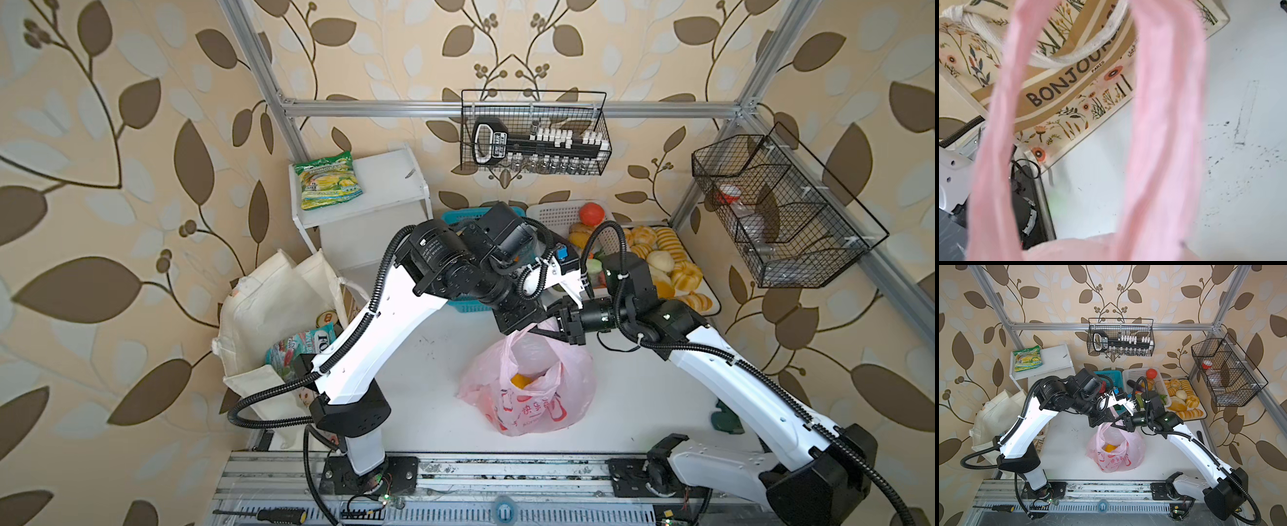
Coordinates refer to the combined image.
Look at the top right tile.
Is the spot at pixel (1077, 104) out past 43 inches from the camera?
Nope.
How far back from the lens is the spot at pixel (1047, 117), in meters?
0.535 meters.
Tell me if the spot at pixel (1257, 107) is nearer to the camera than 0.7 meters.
Yep.
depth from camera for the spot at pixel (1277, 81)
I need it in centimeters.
45.1 centimeters.
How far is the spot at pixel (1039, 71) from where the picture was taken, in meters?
0.462 meters.
